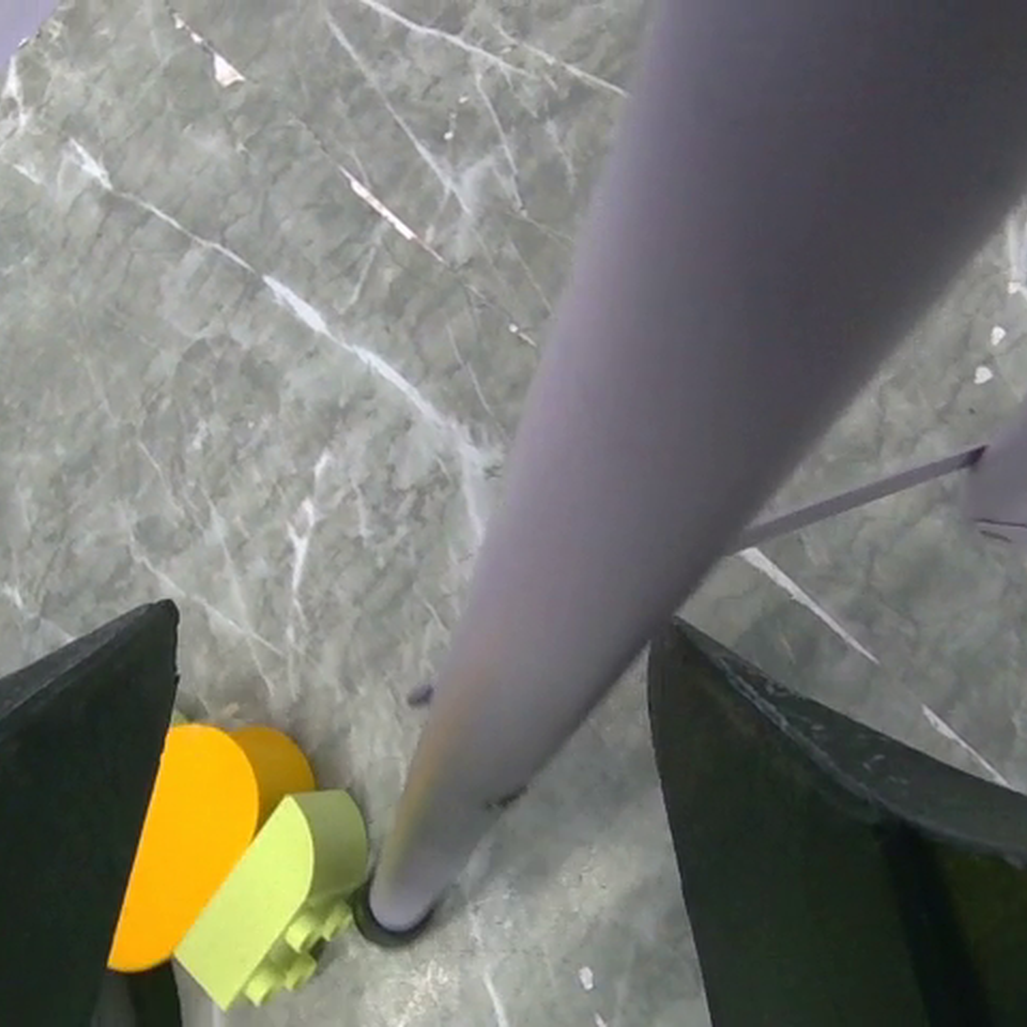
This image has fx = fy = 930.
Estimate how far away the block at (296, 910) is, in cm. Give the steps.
True size: about 2.9 cm
Opposite edges: (236, 867), (332, 935)
Size in pixels = sqrt((332 - 236)^2 + (935 - 867)^2) = 118 px
Depth = focal length * true size / size in pixels = 930 * 2.9 / 118 = 22.9 cm
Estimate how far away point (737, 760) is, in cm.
10.5
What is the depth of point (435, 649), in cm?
25.0
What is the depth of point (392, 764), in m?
0.247
